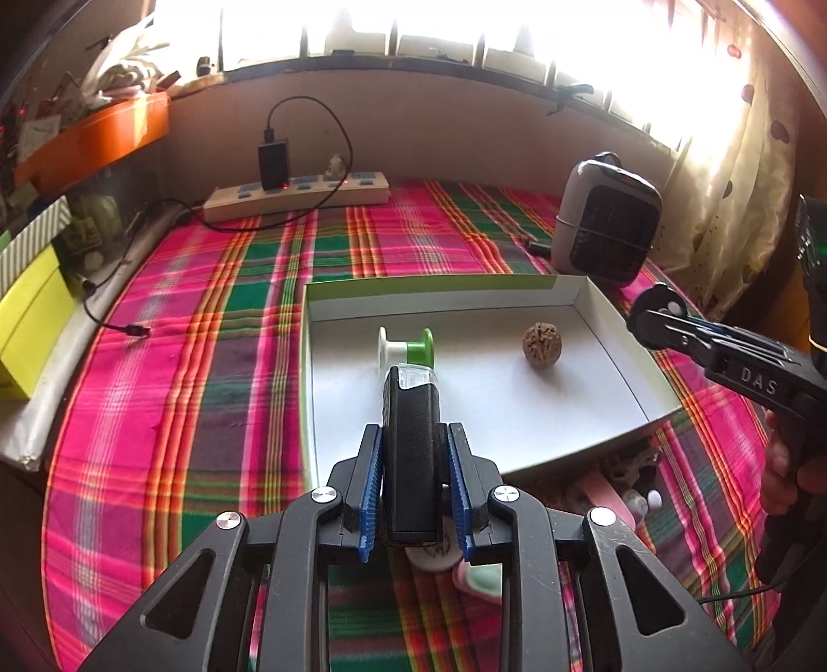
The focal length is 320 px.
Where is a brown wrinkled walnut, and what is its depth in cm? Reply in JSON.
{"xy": [541, 341], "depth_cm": 20.6}
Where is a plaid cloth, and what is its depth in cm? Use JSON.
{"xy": [179, 430], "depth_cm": 15.7}
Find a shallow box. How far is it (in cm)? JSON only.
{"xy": [604, 395], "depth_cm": 20.8}
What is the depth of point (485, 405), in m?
0.19
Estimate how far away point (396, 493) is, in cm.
9.5
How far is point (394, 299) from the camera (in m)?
0.23
